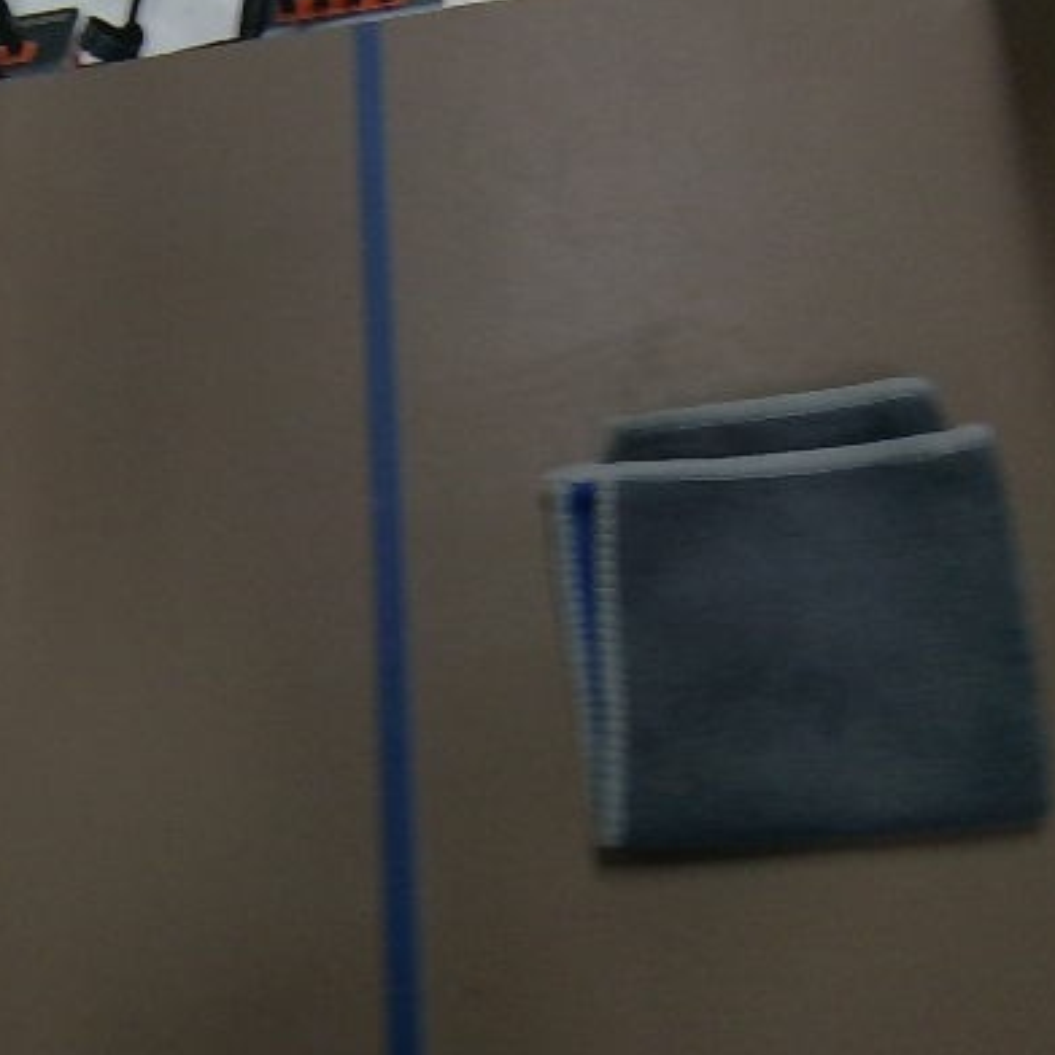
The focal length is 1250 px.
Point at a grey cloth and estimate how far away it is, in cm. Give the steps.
Location: (802, 665)
Edge pixels: (576, 668), (1024, 623)
Size in pixels = √((1024 - 576)² + (668 - 623)²) = 450 px
Actual size ≈ 12.5 cm
Distance from the camera = focal length · actual size / size in pixels = 1250 · 12.5 / 450 = 34.7 cm
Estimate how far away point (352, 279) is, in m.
0.428
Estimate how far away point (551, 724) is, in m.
0.376
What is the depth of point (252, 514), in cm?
41.1
